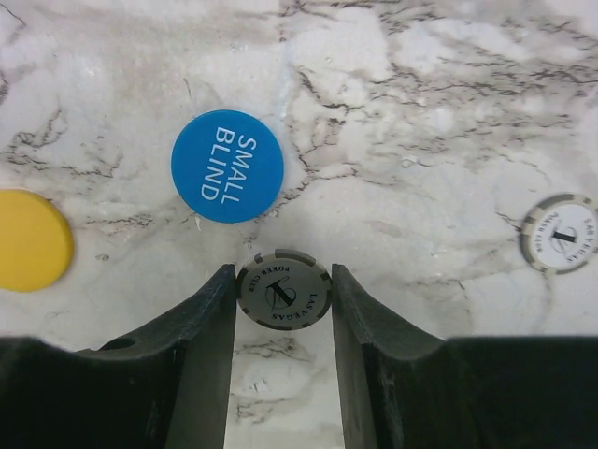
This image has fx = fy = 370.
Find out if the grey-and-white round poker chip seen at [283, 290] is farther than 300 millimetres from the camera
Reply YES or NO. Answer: NO
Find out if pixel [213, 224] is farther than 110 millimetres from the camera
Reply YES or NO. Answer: YES
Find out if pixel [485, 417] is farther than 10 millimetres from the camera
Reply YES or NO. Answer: YES
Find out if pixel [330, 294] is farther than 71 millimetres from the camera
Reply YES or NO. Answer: YES
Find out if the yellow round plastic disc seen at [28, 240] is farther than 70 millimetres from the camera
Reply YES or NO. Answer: YES
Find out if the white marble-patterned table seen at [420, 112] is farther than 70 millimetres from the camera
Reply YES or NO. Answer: YES
